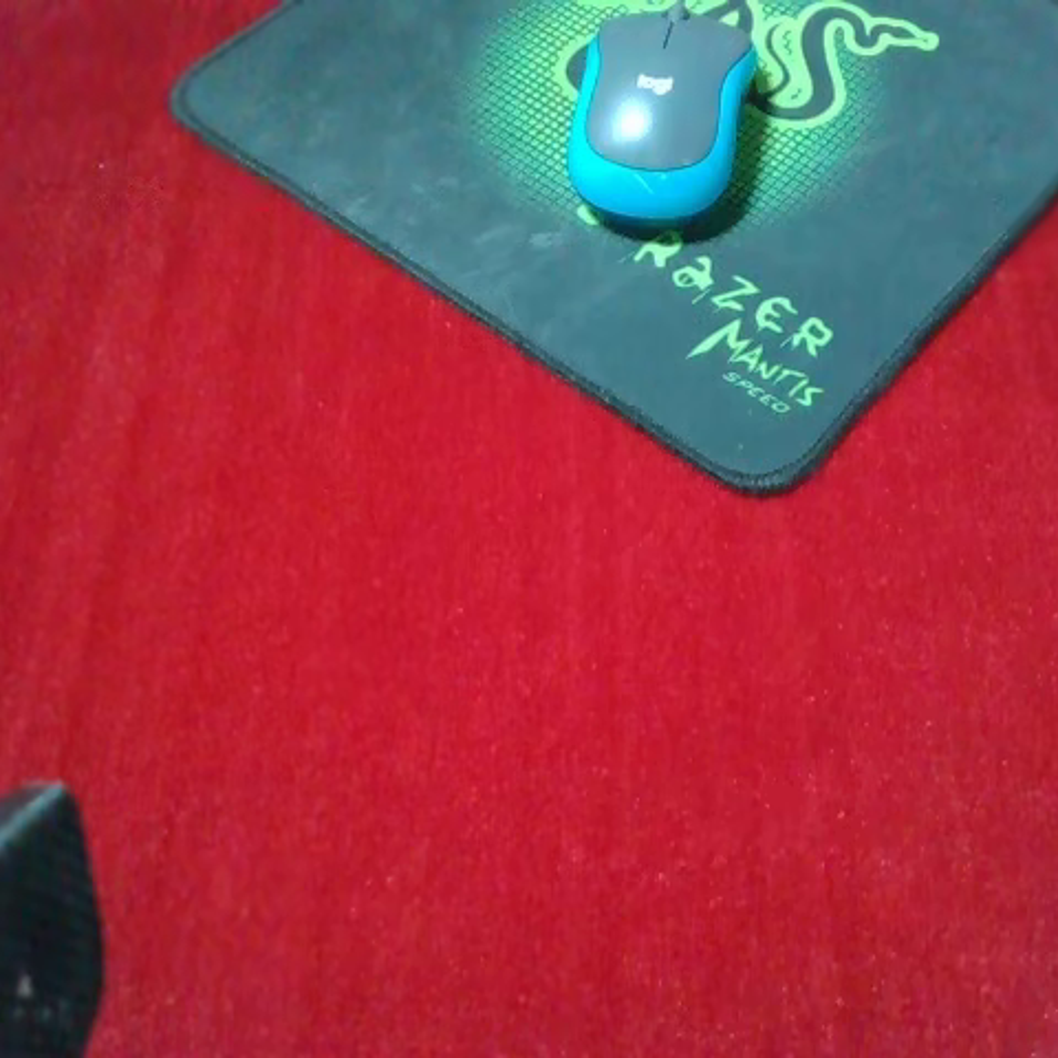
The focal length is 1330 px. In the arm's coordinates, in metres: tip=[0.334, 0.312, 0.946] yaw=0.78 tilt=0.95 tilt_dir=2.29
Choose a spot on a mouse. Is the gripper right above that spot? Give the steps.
Mouse: at (657, 122)
Going straight down, the gripper lands: below the image
Offset right in the image ~ 0.032 m
Offset up in the image ~ 0.294 m
Image right, in the arm's axes = (cos(yaw), sin(yaw)) = (cos(0.78), sin(0.78)) = (0.711, 0.703)
Image up, in the arm's axes = (-sin(yaw), cos(yaw)) = (-0.703, 0.711)
Move = offset right * image right + offset up * image up = 0.032 * (0.711, 0.703) + 0.294 * (-0.703, 0.711) = (-0.184, 0.232) m
Goal = tip + move = (0.334, 0.312) + (-0.184, 0.232) = (0.150, 0.544) m
Length of the move = sqrt((-0.184)**2 + 0.232**2) = 0.296 m
Lined up (within 0.02 m)? 0.296 >= 0.02, so no
